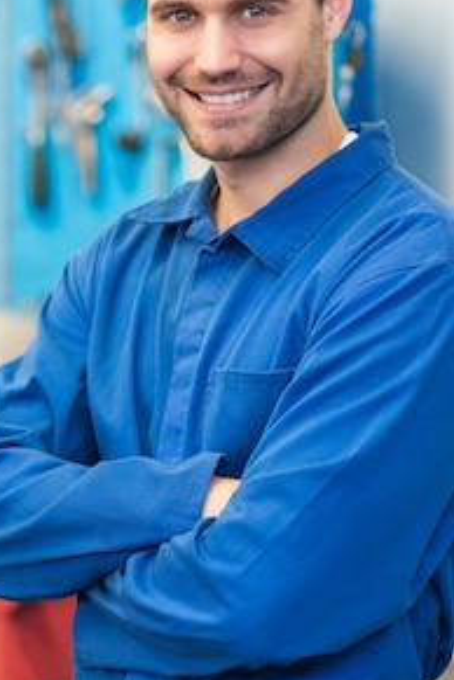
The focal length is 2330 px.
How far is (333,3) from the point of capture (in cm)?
209

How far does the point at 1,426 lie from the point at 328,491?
471 mm

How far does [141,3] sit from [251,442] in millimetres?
1992

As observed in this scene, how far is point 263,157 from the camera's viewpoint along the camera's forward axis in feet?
6.81

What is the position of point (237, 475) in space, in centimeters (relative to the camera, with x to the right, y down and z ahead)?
(1, 12, 204)

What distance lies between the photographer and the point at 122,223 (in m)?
2.24

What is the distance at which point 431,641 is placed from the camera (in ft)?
6.73

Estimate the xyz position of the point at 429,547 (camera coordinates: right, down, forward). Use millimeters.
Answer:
(169, 173, 1944)

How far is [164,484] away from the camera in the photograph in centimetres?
200

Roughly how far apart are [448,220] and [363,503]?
10.2 inches

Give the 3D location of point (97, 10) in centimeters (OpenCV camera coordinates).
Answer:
(-22, -56, 397)

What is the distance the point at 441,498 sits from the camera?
190cm

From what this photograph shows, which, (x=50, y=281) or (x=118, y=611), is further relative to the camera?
(x=50, y=281)

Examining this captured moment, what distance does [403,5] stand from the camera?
3.03 meters

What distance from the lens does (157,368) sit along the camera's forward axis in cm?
213

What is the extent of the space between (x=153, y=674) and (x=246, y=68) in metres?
0.52

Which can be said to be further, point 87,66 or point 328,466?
point 87,66

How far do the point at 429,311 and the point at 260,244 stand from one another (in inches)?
8.7

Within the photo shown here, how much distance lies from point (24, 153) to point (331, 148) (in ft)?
6.39

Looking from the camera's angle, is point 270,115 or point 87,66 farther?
point 87,66

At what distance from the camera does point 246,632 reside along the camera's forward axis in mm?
1865
